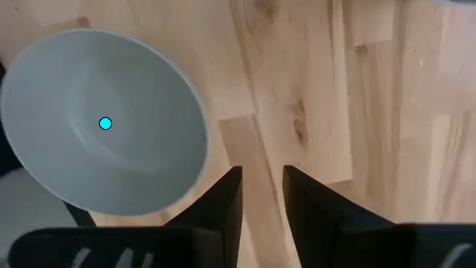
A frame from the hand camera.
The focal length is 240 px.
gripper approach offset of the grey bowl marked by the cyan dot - 5.3 in
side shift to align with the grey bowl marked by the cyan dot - 5.9 in left
